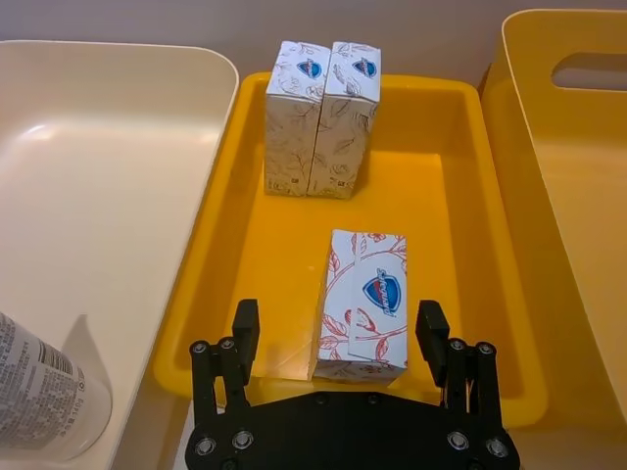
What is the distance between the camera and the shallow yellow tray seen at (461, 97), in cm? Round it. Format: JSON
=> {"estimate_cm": 29}
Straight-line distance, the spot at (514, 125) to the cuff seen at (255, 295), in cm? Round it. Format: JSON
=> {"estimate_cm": null}
